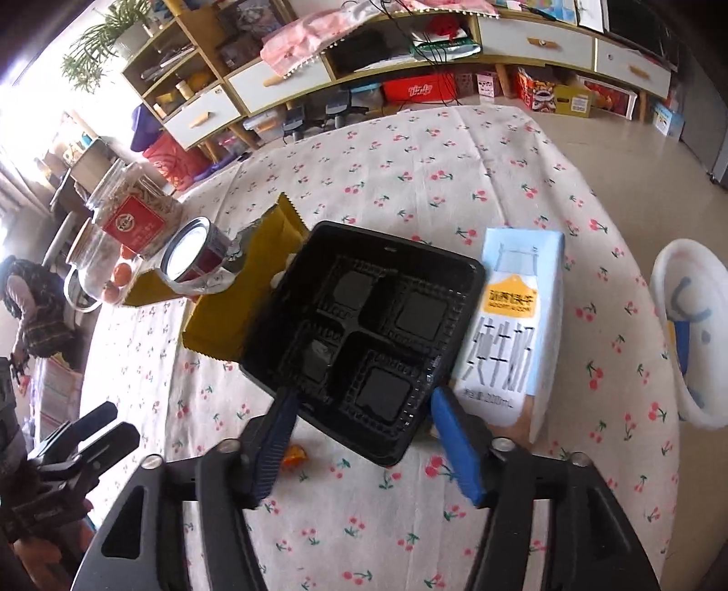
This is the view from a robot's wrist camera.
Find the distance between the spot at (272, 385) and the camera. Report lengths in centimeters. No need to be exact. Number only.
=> 15
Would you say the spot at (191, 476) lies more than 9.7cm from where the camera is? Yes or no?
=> no
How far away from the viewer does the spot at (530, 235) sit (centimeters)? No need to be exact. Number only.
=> 13
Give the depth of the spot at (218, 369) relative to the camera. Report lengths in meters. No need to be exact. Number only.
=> 0.21
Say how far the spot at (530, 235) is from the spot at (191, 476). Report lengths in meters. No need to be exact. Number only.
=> 0.19
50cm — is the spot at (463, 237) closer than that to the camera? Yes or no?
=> yes
